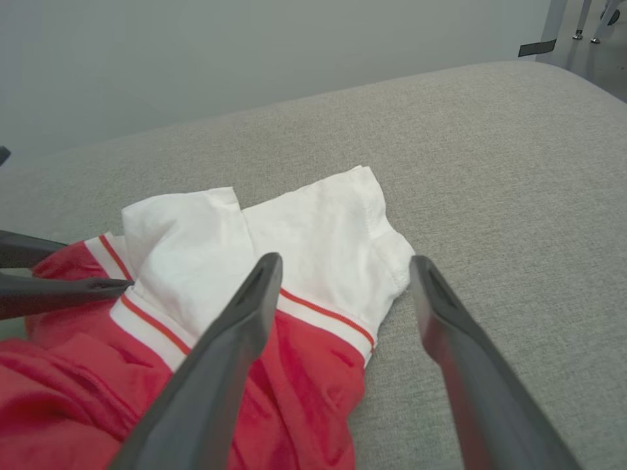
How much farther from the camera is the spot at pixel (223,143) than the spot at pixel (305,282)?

147 millimetres

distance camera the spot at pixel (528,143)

252 millimetres

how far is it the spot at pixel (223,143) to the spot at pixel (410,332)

263 millimetres

